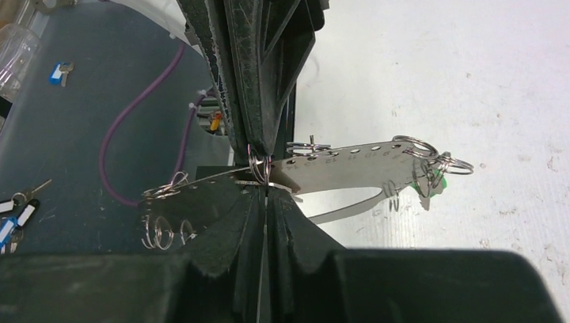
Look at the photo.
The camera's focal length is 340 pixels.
<question>Which of point (43, 76) and point (449, 291) is the camera farther from? Tell me briefly.</question>
<answer>point (43, 76)</answer>
<question>Tell me how far into the scene point (507, 108) sits, measured from the camera. Roughly is fine. Tell me briefly.</question>
<answer>About 461 millimetres from the camera.</answer>
<question>How far does the camera sit from point (542, 223)? Roughly is fine. Answer in a sentence.</question>
<answer>It's about 401 millimetres away.</answer>
<question>Could you figure out which of point (336, 224) and point (89, 33) is farther away? Answer in a sentence.</question>
<answer>Point (89, 33) is more distant.</answer>
